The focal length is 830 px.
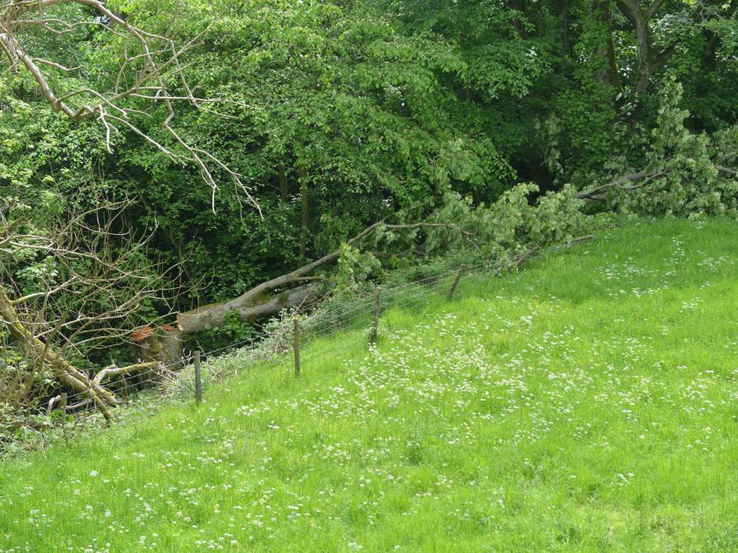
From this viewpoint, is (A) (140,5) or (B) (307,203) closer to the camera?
(A) (140,5)

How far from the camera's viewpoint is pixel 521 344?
1756 centimetres

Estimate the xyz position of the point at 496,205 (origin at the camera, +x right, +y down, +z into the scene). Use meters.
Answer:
(3.51, -1.95, 22.84)

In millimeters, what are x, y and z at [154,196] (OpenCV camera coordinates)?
(-6847, -2562, 26465)

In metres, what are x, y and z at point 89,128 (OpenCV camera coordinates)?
(-7.76, -4.12, 23.02)

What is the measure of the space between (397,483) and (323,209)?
620 inches

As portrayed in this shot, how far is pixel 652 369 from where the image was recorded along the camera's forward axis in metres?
16.0

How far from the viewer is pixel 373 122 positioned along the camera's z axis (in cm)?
2394

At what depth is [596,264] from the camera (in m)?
22.2

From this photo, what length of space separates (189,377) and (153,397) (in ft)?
3.47

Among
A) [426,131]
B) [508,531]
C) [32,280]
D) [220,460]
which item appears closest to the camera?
[508,531]

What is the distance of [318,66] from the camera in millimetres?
23947

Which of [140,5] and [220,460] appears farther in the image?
[140,5]

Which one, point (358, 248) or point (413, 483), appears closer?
point (413, 483)

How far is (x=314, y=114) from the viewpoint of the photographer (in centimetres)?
2328

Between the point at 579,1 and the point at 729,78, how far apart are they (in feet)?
20.3

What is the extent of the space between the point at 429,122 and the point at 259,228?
20.3 feet

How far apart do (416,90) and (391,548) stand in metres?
16.4

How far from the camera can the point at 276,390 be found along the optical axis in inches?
629

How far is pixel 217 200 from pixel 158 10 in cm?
605

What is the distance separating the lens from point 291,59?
79.5 ft

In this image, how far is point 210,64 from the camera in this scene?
23.7 m

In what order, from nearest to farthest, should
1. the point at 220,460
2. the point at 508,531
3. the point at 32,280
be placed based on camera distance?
1. the point at 508,531
2. the point at 220,460
3. the point at 32,280
